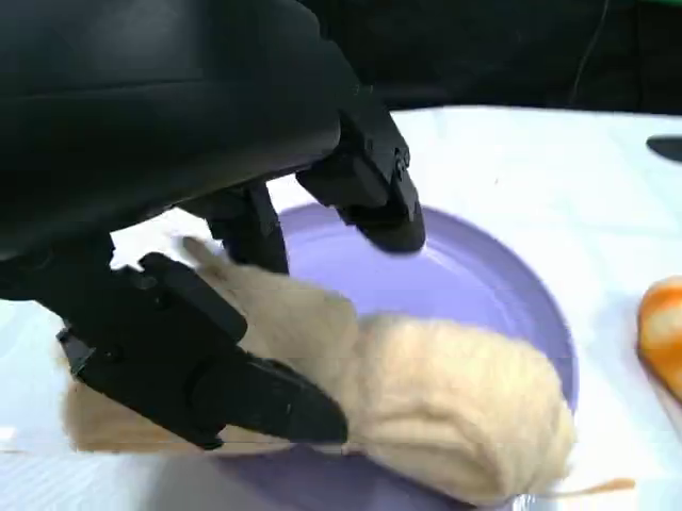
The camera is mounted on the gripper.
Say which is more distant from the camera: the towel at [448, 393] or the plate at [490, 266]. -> The plate.
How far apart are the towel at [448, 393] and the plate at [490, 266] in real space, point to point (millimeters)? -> 154 mm.
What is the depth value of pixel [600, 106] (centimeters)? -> 64.1 cm.
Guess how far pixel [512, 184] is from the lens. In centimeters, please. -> 34.2 cm.
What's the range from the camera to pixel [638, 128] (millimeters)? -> 405 mm.
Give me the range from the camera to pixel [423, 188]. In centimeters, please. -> 33.9 cm.
